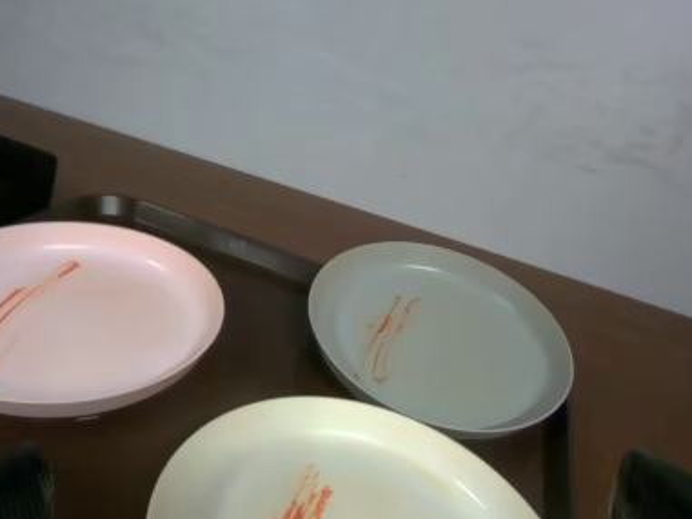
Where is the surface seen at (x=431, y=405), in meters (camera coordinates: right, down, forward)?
(0.054, 0.093, 0.377)

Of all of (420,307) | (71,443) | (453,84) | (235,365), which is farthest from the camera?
(453,84)

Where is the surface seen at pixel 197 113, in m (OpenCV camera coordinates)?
(-0.162, -0.158, 0.634)

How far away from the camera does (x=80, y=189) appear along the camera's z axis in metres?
0.526

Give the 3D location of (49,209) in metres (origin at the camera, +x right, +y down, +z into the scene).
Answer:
(-0.238, -0.040, 0.464)

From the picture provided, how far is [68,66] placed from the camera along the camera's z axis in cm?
64.5

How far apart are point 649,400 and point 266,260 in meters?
0.318

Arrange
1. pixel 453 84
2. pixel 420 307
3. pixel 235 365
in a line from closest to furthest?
pixel 235 365 < pixel 420 307 < pixel 453 84

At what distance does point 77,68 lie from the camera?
64.3cm

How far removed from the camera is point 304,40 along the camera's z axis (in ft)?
1.902

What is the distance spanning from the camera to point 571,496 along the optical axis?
32.7 cm

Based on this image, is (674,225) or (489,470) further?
(674,225)

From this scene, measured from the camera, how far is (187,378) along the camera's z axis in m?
0.354

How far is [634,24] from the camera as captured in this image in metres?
0.515

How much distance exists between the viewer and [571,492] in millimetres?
330

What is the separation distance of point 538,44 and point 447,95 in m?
0.091

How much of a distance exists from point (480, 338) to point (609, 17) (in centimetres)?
30.8

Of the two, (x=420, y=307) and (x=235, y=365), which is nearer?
(x=235, y=365)

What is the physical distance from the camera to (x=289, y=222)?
57.2 centimetres

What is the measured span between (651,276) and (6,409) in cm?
57.3

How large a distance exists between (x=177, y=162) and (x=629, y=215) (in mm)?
465

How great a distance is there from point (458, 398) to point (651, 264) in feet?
1.057
